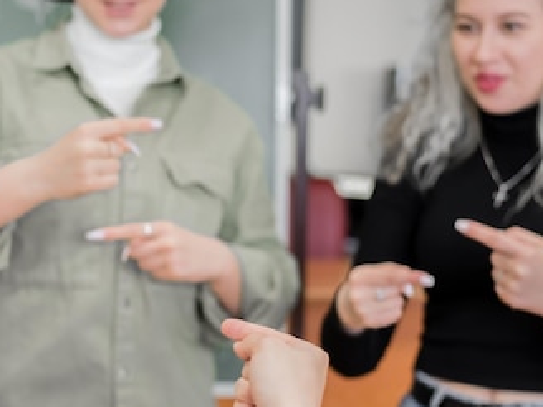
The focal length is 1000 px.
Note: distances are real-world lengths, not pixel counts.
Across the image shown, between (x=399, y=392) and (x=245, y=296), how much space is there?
89 centimetres

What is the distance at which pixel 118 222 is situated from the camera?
54.7 inches

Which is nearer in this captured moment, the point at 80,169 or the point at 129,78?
the point at 80,169

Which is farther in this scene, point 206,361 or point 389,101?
point 389,101

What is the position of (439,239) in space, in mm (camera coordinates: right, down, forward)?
(229, 49, 1399)

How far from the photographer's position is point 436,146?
1.48 m

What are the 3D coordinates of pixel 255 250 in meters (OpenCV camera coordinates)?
(-0.02, 0.07, 1.50)

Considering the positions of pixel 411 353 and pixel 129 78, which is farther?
pixel 411 353

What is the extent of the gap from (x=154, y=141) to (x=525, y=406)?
615 mm

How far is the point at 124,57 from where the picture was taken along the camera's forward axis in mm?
1468

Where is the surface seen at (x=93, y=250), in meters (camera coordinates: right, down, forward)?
(-0.25, 0.07, 1.38)

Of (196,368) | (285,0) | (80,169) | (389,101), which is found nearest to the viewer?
(80,169)

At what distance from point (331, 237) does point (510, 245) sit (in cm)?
105

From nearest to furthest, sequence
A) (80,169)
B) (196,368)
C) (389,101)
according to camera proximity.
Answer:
(80,169)
(196,368)
(389,101)

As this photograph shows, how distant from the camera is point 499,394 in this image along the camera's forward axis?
1.33m

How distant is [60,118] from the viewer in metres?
1.40

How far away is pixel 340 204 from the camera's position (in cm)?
228

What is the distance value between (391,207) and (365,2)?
1008mm

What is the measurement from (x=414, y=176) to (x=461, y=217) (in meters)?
0.11

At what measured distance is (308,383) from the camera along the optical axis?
27.3 inches

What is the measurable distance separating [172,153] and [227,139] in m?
0.11

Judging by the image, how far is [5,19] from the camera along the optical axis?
1.93 metres

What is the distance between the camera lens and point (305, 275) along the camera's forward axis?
2094mm
